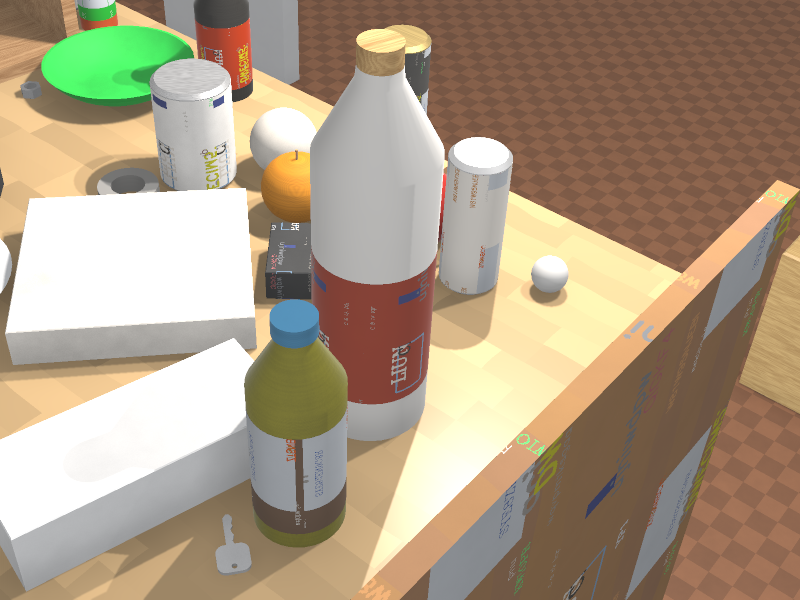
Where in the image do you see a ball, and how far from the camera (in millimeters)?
(549, 274), 963 millimeters

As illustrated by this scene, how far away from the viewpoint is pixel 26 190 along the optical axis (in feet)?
3.509

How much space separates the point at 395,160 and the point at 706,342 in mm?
338

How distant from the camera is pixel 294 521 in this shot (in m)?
0.749

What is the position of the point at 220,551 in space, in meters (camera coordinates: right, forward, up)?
(-0.122, 0.760, -0.171)

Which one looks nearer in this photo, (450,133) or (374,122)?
(374,122)

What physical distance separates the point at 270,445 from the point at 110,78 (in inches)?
26.13

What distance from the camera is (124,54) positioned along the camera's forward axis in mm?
1258

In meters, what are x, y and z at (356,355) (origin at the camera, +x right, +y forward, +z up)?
(-0.031, 0.788, -0.039)

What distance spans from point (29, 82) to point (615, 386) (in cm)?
76.9

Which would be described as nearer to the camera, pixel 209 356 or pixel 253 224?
pixel 209 356

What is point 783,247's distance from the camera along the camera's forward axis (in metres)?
2.482

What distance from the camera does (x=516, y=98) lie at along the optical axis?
2.925 metres

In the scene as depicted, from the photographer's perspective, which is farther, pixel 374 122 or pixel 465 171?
pixel 465 171

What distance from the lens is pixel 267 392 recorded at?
2.247 ft

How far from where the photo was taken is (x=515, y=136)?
109.61 inches

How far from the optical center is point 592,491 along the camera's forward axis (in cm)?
81.5

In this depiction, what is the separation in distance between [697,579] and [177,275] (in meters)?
1.195
